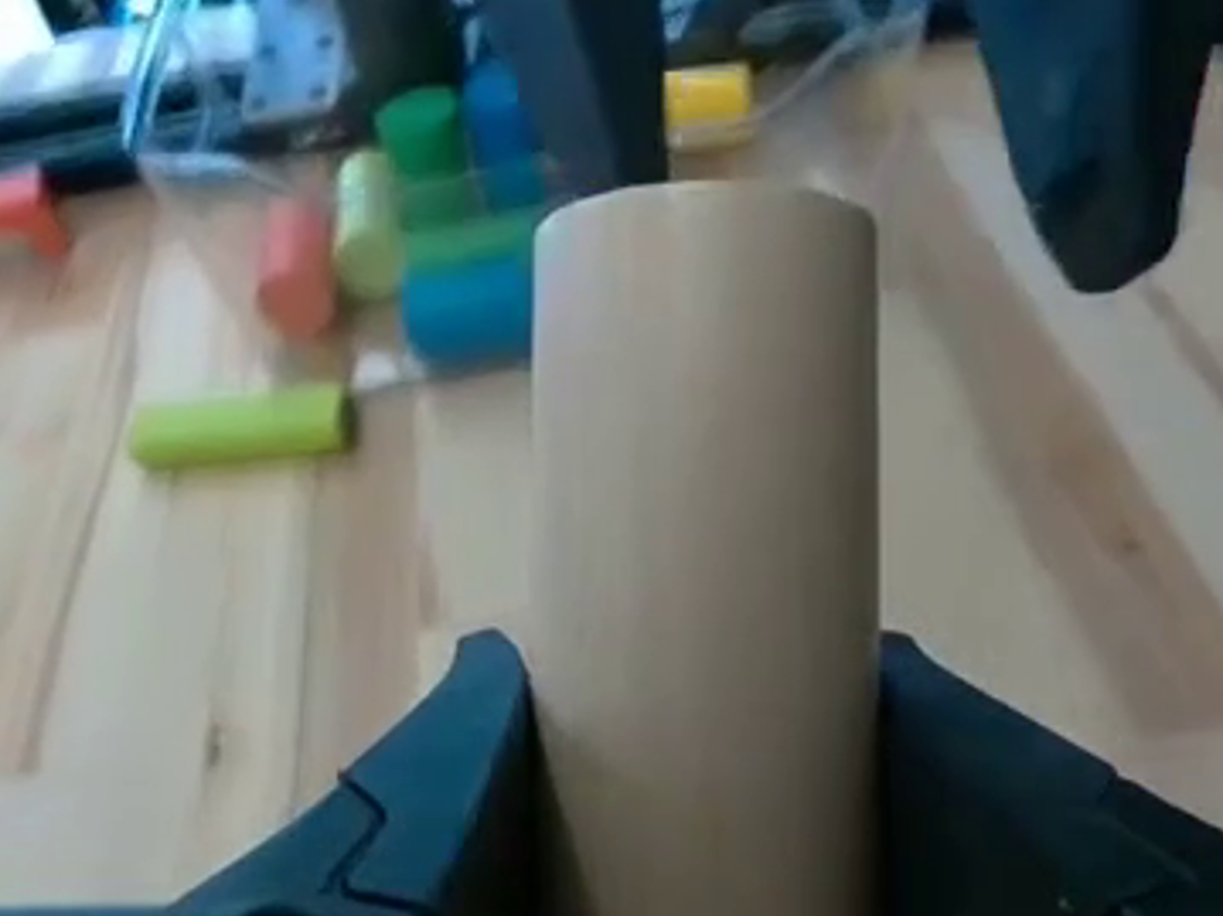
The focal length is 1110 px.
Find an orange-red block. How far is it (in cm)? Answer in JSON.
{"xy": [1, 206], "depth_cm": 48.1}
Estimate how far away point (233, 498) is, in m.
0.377
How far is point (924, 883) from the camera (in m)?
0.083
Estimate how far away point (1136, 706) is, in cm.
28.1
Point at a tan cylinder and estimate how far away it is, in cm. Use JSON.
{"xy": [703, 277], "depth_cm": 8.6}
